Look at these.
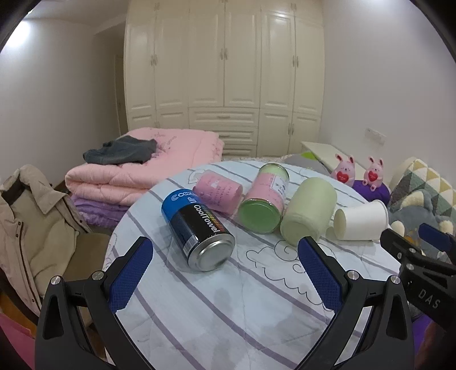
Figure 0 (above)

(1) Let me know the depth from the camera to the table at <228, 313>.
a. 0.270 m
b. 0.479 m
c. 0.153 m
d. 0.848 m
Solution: c
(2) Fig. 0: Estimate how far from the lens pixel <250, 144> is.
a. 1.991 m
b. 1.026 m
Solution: a
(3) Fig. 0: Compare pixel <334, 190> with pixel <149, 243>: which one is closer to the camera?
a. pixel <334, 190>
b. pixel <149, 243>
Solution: b
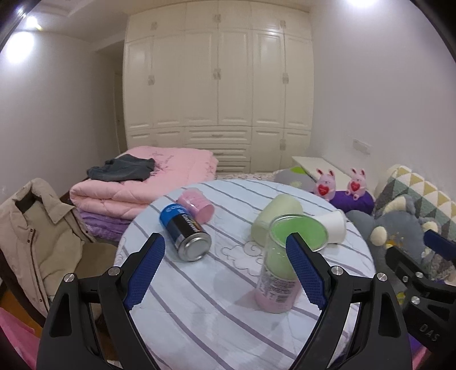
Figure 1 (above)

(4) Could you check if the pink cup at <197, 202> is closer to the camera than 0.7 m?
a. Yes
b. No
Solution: a
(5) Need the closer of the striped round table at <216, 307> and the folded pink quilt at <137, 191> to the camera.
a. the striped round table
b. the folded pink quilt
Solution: a
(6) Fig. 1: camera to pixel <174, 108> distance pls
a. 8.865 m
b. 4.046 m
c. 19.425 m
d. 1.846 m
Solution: d
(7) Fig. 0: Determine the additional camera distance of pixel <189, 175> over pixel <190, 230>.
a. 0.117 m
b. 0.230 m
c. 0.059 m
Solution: b
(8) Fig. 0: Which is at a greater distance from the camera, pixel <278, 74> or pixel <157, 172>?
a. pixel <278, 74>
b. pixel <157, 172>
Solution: a
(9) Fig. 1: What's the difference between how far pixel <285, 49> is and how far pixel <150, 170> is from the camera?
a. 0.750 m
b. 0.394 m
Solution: b
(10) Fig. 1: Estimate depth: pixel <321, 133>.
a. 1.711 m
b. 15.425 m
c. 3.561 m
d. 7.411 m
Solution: a
